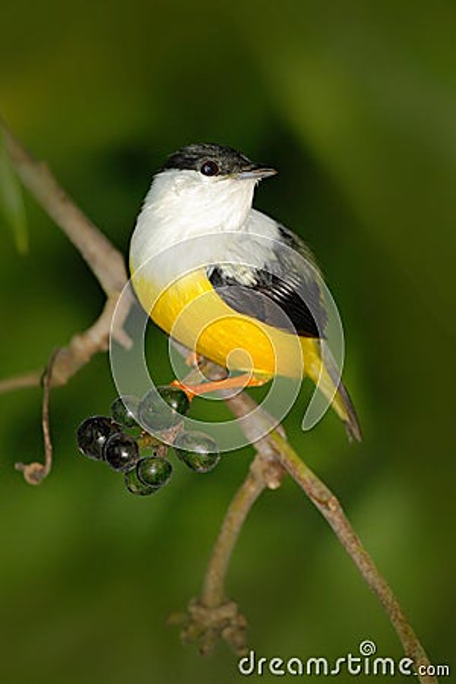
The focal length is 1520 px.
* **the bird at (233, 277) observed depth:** 446 millimetres.
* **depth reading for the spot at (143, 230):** 455 millimetres.
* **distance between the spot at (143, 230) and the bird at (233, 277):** 32 millimetres.
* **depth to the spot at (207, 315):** 447 millimetres.
